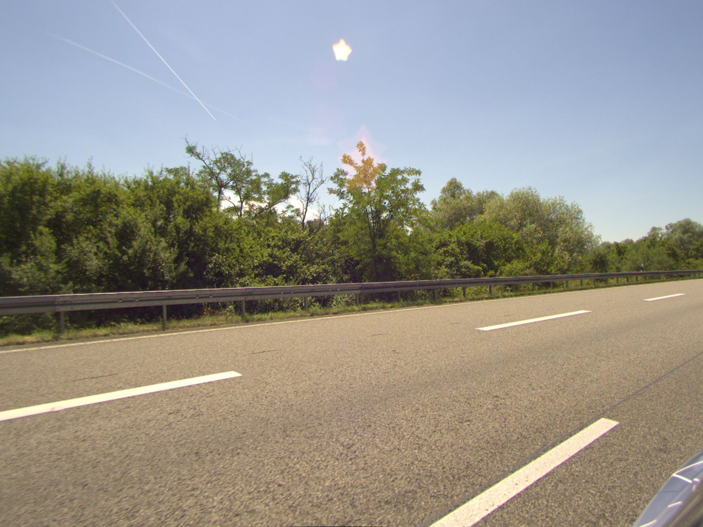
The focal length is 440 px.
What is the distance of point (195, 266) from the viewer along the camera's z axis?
13.4m

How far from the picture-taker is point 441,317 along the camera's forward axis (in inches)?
448

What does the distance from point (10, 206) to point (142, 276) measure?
329 centimetres

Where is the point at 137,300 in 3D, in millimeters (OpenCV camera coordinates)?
(-4534, 746, 9090)

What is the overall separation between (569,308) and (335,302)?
747 cm

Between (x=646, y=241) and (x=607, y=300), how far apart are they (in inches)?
1534

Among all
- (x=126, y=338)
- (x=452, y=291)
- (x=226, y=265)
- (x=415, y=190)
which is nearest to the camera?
(x=126, y=338)

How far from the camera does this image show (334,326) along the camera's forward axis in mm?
9556

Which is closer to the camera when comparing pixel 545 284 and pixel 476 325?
pixel 476 325

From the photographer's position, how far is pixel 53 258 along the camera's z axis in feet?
36.5

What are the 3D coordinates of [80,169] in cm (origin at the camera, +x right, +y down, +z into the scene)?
(-788, -263, 1239)

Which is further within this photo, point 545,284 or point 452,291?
point 545,284

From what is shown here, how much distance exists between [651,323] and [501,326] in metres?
3.81

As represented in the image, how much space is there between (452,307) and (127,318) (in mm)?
9428

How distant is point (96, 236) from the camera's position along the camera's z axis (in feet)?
39.8

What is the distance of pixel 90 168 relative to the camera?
12.0 m

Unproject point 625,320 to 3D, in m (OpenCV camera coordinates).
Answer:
(6.79, 1.35, 11.06)

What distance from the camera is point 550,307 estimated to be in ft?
46.1

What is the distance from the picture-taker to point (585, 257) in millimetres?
39343

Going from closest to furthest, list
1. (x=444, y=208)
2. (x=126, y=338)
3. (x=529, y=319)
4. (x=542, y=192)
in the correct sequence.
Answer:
1. (x=126, y=338)
2. (x=529, y=319)
3. (x=542, y=192)
4. (x=444, y=208)

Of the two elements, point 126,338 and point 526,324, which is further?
point 526,324

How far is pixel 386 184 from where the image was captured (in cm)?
1784

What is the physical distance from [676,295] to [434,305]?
12.2 m
